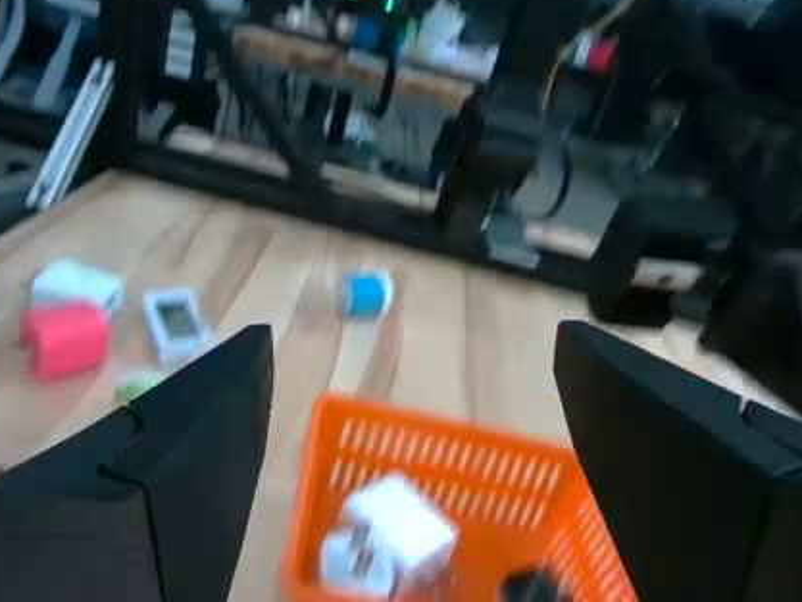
**Question:** If the robot kept only the left half of the image, would the white adapter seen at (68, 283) still be visible?
**Answer:** Yes.

**Question:** If you stood behind the camera looking the way it points, which hand would be on the side of the white adapter: left or right?
**Answer:** Left.

